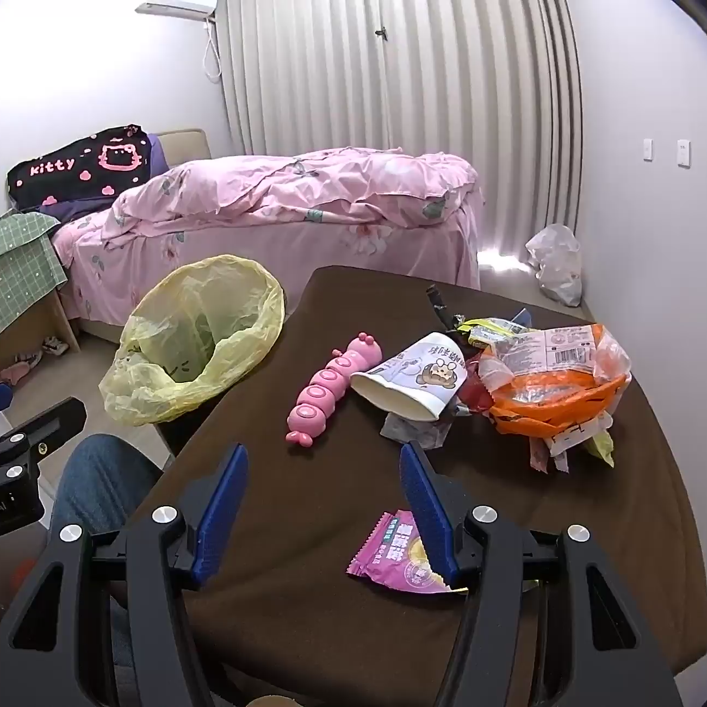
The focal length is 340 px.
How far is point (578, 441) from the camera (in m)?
0.226
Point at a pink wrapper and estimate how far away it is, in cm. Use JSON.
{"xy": [391, 558], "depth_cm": 18.5}
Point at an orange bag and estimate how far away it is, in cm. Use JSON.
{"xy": [547, 381], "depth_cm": 24.9}
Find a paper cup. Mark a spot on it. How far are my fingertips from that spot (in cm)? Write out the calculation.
Where the fingertips would meet: pixel (326, 458), depth ≈ 12.9 cm
Paper cup: pixel (415, 384), depth ≈ 27.2 cm
Ahead = object depth − fingertip depth = 27.2 − 12.9 = 14.3 cm
Right of the fingertips ≈ 7.4 cm
Down from the fingertips ≈ -2.1 cm
Total distance = √(ahead² + right² + down²) = √(14.3² + 7.4² + (-2.1)²) = 16.2 cm
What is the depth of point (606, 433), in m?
0.237
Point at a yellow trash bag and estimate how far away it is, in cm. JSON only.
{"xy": [212, 317], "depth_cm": 49.8}
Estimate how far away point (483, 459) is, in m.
0.261
